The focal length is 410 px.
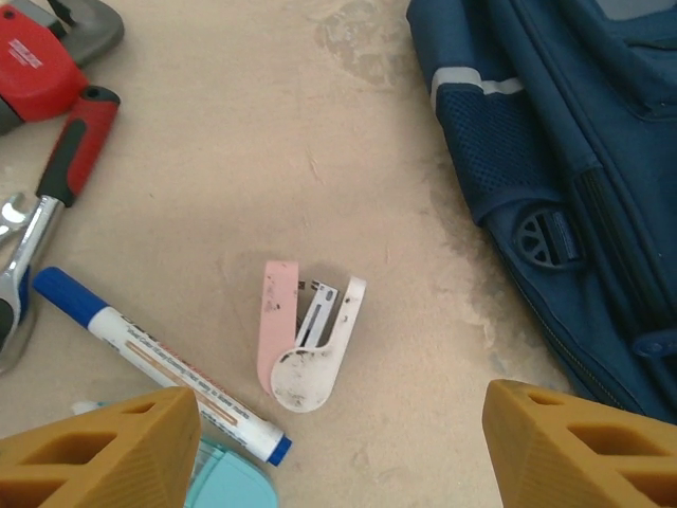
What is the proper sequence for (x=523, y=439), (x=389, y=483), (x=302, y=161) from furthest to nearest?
1. (x=302, y=161)
2. (x=389, y=483)
3. (x=523, y=439)

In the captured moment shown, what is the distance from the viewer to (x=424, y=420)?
0.637 feet

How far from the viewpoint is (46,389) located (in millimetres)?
179

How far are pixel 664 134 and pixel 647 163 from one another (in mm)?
19

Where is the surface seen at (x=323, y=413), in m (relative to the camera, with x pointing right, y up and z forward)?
(-0.005, -0.075, 0.190)

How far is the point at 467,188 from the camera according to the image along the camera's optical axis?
0.21m

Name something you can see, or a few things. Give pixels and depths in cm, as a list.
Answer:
- marker (160, 361): 17.8 cm
- stapler (302, 340): 18.2 cm
- table (317, 127): 24.6 cm

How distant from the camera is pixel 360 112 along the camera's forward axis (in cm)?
25.4

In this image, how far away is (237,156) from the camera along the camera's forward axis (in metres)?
0.23

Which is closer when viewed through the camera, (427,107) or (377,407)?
(377,407)

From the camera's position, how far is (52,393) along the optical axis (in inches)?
7.04

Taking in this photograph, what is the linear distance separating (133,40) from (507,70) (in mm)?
223

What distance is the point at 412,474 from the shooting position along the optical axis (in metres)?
0.18

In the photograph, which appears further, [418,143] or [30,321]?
[418,143]

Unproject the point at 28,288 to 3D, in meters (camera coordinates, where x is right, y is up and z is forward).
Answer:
(-0.140, -0.017, 0.186)

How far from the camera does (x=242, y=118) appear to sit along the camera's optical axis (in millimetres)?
242

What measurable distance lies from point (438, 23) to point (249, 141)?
0.12 meters

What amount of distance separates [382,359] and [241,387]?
68 mm
